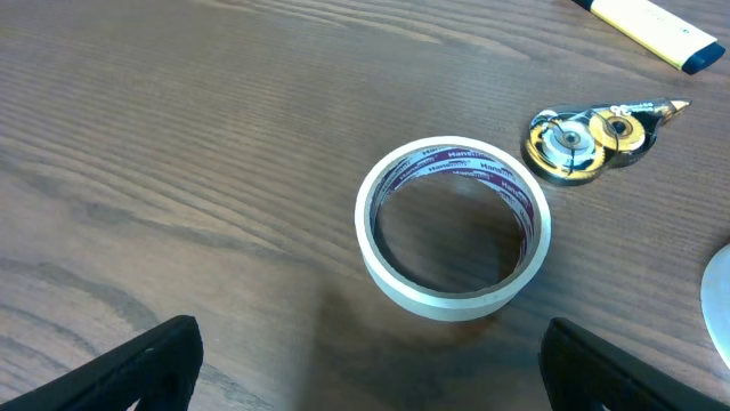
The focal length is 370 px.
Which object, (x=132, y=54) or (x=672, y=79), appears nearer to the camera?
(x=672, y=79)

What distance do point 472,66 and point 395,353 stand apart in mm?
191

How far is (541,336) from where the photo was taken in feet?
0.548

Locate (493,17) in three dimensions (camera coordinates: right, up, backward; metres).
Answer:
(0.093, 0.140, -0.274)

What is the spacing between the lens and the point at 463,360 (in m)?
0.165

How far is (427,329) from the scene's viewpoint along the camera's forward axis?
17.3 cm

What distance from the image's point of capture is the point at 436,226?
0.647 feet

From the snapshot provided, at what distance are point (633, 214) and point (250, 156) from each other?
218 millimetres

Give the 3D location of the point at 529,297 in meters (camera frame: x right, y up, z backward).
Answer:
(0.077, -0.043, -0.175)

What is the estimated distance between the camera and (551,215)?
0.638ft

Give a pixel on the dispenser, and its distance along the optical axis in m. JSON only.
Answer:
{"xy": [593, 133], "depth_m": 0.202}

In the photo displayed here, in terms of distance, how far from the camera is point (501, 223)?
0.640 ft

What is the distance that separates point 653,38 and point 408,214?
0.660ft

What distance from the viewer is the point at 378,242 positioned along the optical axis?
0.643 feet

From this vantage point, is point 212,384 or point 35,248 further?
point 35,248

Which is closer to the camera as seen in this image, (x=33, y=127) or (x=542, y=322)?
(x=542, y=322)

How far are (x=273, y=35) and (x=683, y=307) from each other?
30.5cm

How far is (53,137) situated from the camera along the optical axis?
255 millimetres
